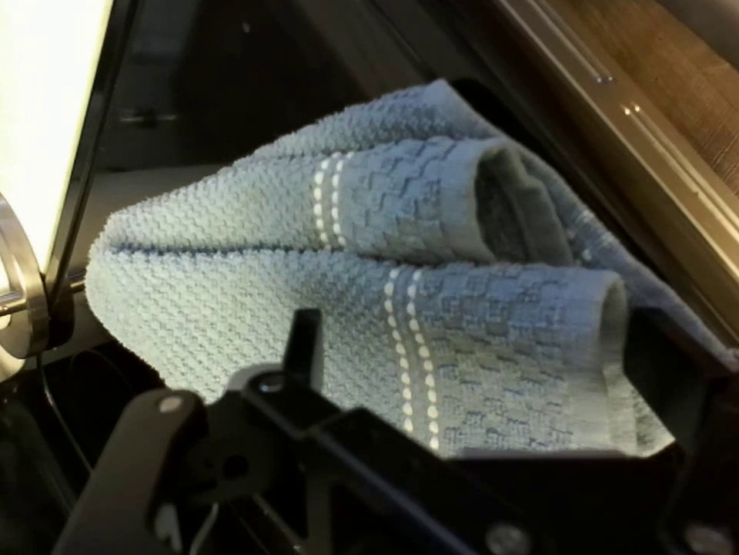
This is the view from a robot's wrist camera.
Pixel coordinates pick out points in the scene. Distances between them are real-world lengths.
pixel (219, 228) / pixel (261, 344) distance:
5 cm
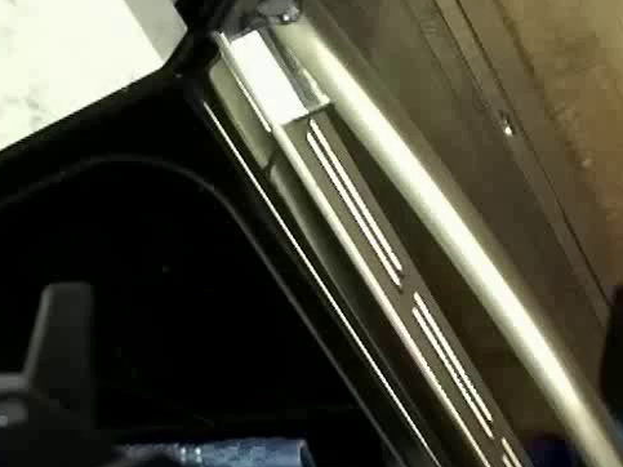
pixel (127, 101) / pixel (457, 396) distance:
27 cm
